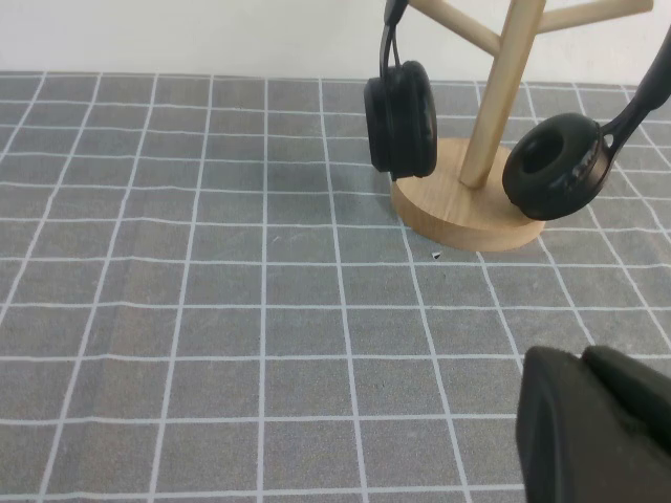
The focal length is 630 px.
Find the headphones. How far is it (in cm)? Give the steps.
Pixel: (404, 117)
Endpoints: (364, 93), (429, 85)
Apparent size = sqrt((429 - 364)**2 + (93 - 85)**2) = 65 px
Actual size ~ 3.9 cm
Depth = focal length * actual size / apparent size = 630 * 3.9 / 65 = 37.8 cm
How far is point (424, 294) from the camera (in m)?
0.396
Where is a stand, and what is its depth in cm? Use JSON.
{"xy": [451, 204], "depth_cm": 43.9}
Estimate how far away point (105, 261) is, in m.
0.397
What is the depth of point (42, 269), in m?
0.388
